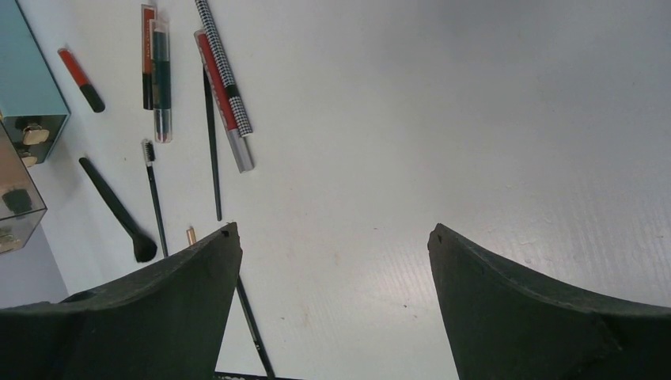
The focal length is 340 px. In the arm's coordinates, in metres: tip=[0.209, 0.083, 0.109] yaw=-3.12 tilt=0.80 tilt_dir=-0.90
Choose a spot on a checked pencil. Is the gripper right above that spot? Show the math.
Checked pencil: at (229, 79)
Where the gripper would land: (416, 177)
Gap right in the picture ≈ -0.173 m
Gap up in the picture ≈ 0.067 m
Picture right, in the arm's axes = (cos(yaw), sin(yaw)) = (cos(-3.12), sin(-3.12)) = (-1.000, -0.022)
Picture up, in the arm's axes = (-sin(yaw), cos(yaw)) = (0.022, -1.000)
Move = gap right * picture right + gap up * picture up = -0.173 * (-1.000, -0.022) + 0.067 * (0.022, -1.000) = (0.174, -0.063) m
Target = tip + move = (0.209, 0.083) + (0.174, -0.063) = (0.383, 0.020) m
Distance to move = sqrt(0.174^2 + (-0.063)^2) = 0.185 m
Lined up (within 0.02 m)? 0.185 >= 0.02, so no
